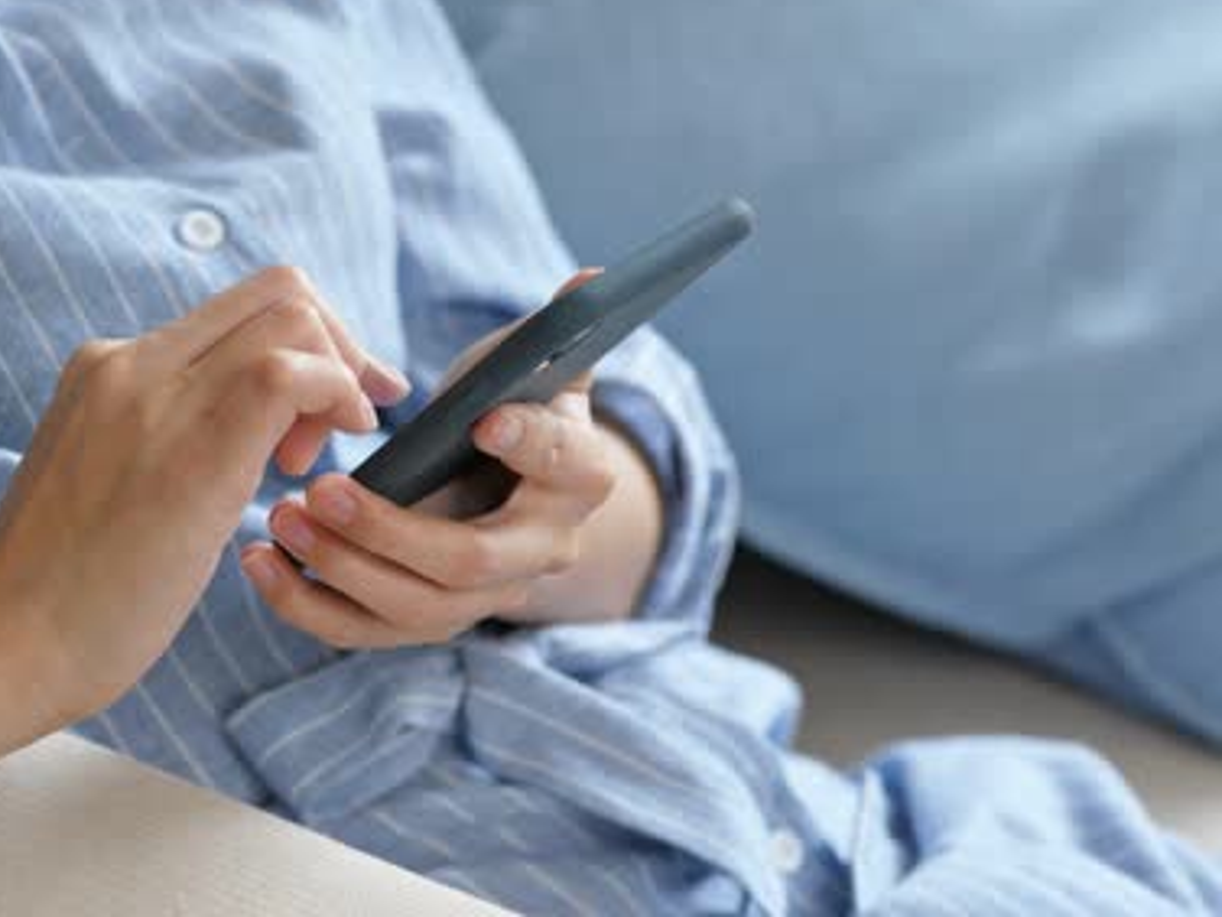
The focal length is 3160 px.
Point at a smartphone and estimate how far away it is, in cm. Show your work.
Location: (550, 352)
Edge pixels: (365, 486), (745, 203)
Apparent size = sqrt((745 - 365)^2 + (486 - 203)^2) = 474 px
Physical size: about 14.0 cm
Depth = focal length * physical size / apparent size = 3160 * 14.0 / 474 = 93.3 cm
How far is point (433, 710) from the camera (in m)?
1.067
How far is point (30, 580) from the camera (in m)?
0.938
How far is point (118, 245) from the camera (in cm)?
107.2
